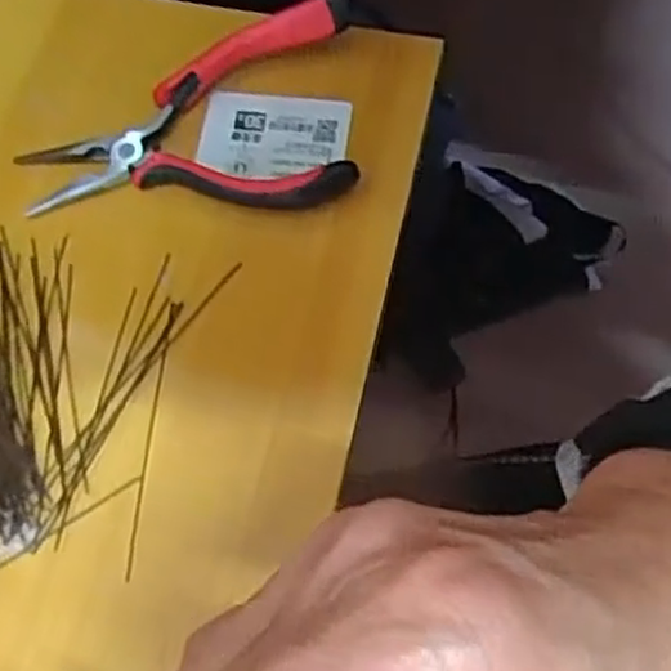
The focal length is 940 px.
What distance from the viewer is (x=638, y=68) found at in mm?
1010

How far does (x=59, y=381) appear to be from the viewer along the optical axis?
334 mm

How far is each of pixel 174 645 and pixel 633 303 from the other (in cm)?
67.5

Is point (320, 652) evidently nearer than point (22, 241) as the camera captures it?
Yes

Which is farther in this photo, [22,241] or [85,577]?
[22,241]

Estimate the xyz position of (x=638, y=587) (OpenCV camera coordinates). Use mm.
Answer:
(56, 47, 171)

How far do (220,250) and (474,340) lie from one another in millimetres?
544

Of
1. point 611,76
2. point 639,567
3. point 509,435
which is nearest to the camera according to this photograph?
point 639,567

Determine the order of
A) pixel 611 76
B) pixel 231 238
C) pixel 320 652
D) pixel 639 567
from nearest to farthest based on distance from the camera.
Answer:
pixel 320 652
pixel 639 567
pixel 231 238
pixel 611 76

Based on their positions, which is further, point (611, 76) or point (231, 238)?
point (611, 76)

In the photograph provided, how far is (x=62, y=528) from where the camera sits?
0.31m

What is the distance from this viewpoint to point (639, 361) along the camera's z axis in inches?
33.95

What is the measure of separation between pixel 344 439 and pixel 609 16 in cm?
85.1

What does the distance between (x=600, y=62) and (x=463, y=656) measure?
3.197 ft

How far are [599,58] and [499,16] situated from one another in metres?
0.12

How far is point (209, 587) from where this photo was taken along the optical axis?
0.30 metres

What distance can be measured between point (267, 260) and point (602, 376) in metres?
0.57

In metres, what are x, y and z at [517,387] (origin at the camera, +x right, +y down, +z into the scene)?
(0.167, 0.047, 0.857)

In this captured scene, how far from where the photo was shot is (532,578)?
0.510 feet

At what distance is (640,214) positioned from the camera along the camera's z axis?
929 millimetres

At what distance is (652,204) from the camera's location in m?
0.94

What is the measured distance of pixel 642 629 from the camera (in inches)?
6.43

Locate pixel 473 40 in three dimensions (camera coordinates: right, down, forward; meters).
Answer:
(0.145, -0.310, 0.986)
